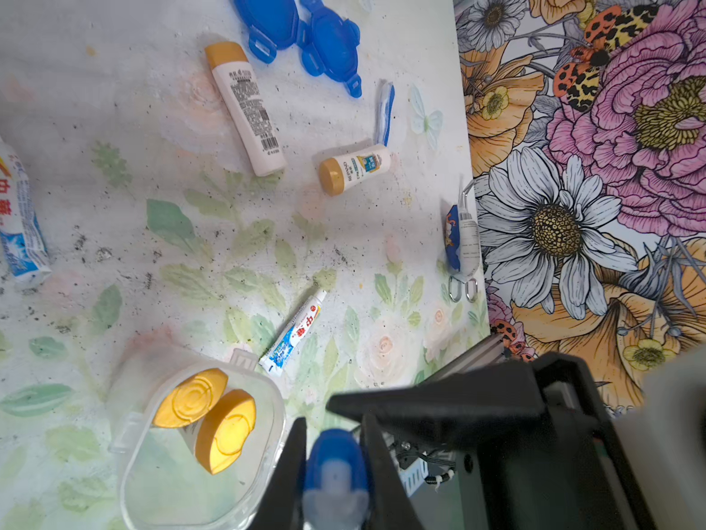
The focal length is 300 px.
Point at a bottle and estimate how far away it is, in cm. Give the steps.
Location: (227, 59)
Edge pixels: (230, 113), (262, 101)
Apparent span = √((262 − 230)² + (113 − 101)²) = 34 px
Real span ≈ 3.4 cm
Distance = focal length × real span / apparent span = 300 × 3.4 / 34 = 30.0 cm
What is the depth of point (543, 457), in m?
0.105
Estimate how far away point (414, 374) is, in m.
0.490
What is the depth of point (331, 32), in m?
0.401
